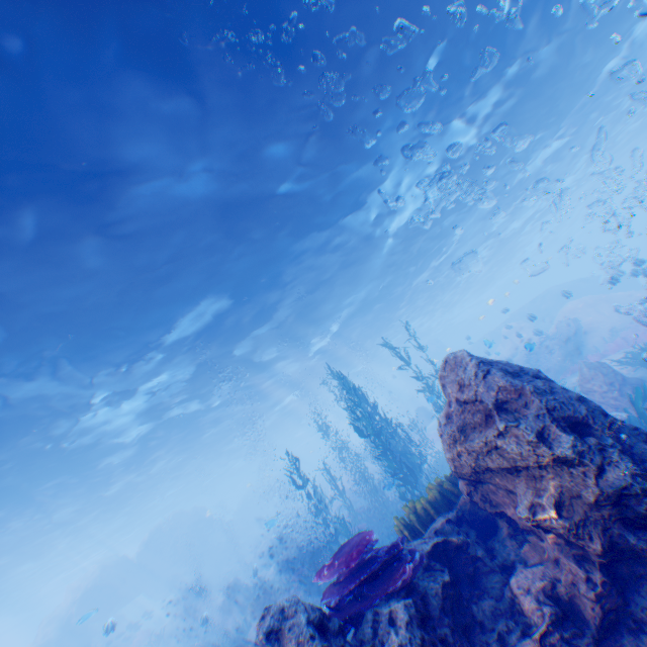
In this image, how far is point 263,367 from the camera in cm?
2392

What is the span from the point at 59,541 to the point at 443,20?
4488 centimetres

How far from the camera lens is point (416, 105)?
1169 cm

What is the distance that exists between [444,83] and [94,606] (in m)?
43.4

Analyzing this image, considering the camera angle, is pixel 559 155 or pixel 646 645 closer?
pixel 646 645

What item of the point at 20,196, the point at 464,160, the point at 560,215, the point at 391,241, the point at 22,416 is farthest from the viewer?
the point at 560,215

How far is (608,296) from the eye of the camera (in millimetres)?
26141

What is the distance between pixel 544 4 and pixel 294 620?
18.3 meters

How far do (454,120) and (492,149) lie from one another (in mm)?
5287

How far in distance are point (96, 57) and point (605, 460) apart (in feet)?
33.4

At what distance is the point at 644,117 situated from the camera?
2817cm

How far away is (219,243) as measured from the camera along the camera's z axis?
1159 cm

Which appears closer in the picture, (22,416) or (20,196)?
(20,196)

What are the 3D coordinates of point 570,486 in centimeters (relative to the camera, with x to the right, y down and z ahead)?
(289, 191, 378)

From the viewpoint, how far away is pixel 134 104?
6.98m

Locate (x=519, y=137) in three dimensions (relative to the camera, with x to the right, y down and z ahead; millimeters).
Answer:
(10932, -10367, 18078)

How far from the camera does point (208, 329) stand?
51.3ft

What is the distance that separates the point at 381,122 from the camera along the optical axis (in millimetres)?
11406

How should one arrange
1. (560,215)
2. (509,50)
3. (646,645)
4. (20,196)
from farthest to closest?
(560,215) > (509,50) > (20,196) > (646,645)

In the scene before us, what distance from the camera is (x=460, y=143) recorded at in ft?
49.9

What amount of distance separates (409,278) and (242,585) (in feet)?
84.4

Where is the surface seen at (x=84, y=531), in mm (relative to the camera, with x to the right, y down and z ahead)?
(-23511, 20430, 31812)

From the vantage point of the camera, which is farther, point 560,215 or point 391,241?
point 560,215
